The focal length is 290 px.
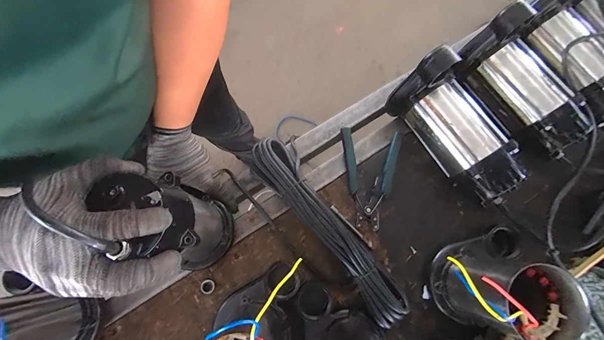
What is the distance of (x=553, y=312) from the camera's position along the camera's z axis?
348 mm

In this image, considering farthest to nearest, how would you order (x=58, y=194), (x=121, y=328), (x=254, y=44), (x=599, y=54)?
(x=254, y=44)
(x=599, y=54)
(x=121, y=328)
(x=58, y=194)

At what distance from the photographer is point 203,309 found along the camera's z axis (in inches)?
18.71

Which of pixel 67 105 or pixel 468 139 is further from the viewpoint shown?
pixel 468 139

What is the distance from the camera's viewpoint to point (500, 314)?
0.304 m

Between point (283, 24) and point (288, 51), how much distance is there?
14.1cm

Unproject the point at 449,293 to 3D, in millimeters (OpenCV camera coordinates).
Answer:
(226, 190, 448)

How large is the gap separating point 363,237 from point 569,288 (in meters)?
0.260

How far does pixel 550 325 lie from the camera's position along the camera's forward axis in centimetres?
33.8

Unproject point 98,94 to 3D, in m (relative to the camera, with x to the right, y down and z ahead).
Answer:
(-0.194, -0.072, 0.278)

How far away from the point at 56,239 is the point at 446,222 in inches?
20.52

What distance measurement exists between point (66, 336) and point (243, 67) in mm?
1309

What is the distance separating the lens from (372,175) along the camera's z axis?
1.713 ft

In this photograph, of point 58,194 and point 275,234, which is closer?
point 58,194

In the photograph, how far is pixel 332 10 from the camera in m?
1.551

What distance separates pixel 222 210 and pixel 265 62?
47.61 inches

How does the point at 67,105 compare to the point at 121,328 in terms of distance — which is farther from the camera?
the point at 121,328

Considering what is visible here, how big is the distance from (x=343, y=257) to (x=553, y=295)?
261mm

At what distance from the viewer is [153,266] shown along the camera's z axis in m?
0.265

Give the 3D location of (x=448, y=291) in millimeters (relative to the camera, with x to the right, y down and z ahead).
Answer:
(225, 186, 448)

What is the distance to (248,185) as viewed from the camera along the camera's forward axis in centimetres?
52.3

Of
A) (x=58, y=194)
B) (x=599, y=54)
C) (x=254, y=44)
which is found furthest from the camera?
(x=254, y=44)

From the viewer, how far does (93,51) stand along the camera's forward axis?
24.9 centimetres
